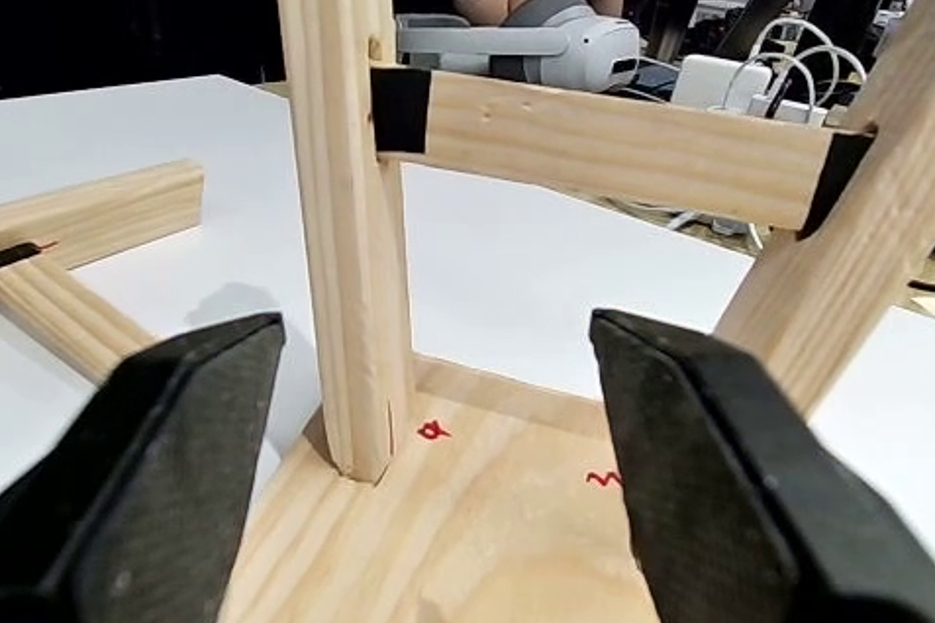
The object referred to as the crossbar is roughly 11.4cm long.
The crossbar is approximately 2.4cm in width.
